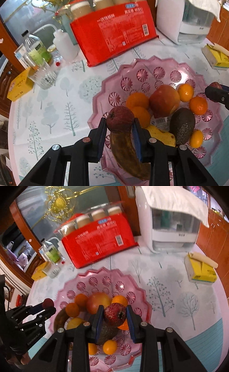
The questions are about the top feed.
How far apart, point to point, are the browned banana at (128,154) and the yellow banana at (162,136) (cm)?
roughly 5.8 centimetres
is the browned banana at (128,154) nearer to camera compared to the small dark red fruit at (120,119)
nope
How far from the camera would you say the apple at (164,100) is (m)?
roughly 0.173 metres
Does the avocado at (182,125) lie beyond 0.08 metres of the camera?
yep
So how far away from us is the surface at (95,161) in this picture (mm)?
roughly 66 millimetres
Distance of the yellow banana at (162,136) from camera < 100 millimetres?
nope
